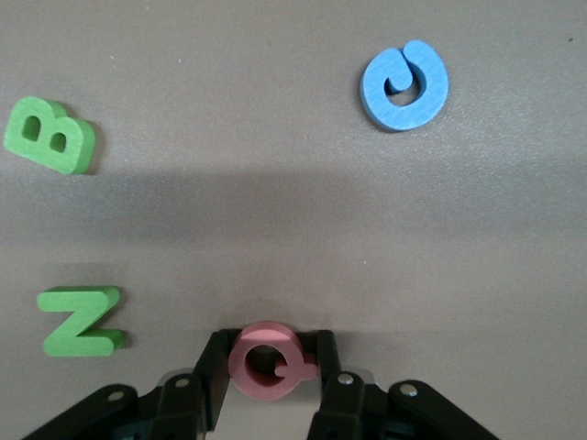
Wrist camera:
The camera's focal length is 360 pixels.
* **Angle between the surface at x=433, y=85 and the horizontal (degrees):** 4
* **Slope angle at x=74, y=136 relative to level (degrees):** 1
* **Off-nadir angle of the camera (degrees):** 7
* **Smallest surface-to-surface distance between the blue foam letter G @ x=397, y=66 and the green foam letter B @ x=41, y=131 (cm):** 11
